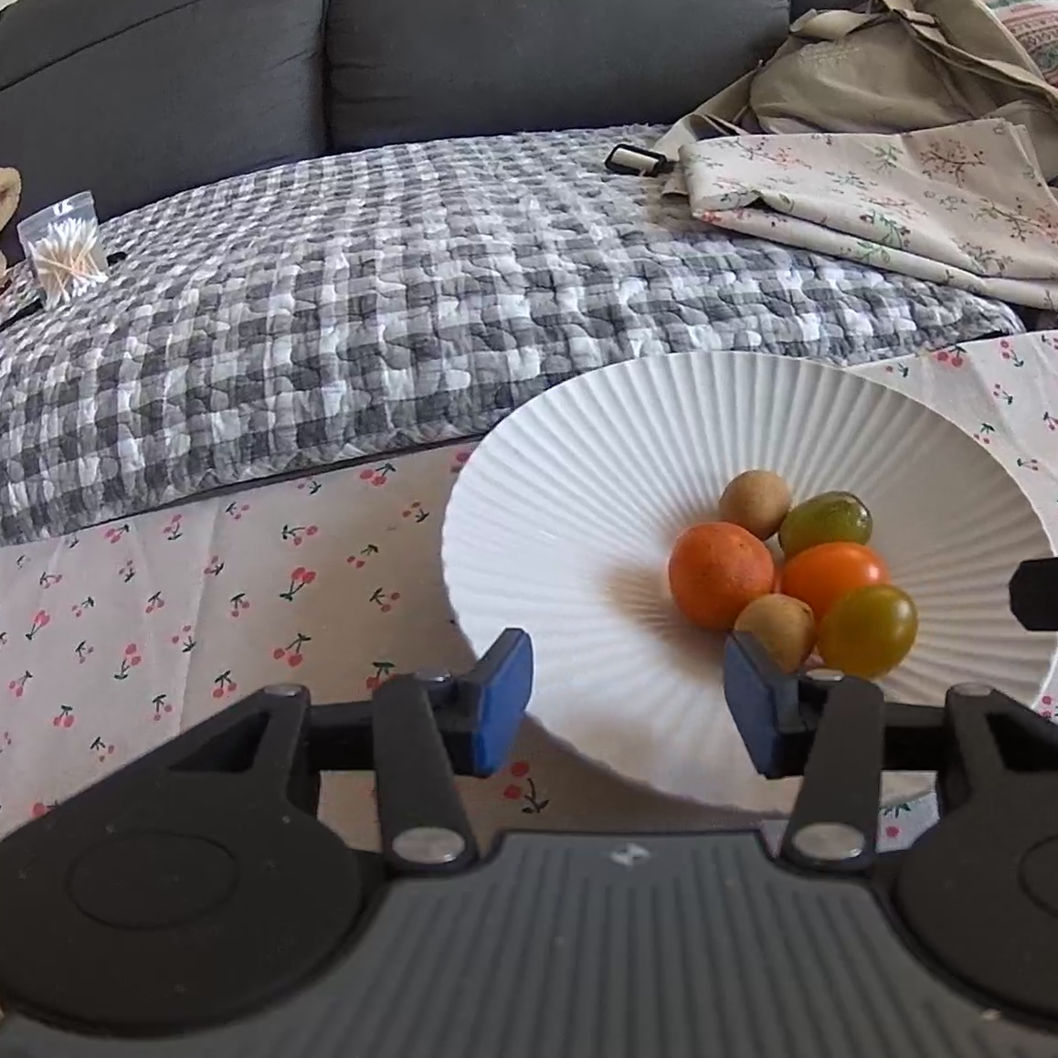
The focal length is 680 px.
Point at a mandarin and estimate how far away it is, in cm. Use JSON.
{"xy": [723, 576], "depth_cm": 21.9}
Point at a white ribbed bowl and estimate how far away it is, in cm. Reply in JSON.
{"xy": [601, 455], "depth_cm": 27.5}
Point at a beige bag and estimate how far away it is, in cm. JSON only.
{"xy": [902, 54], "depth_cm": 56.8}
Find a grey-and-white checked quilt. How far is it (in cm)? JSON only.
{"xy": [361, 311], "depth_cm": 33.1}
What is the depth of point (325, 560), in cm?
27.3
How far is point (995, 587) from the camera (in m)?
0.216
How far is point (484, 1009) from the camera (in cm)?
3.8
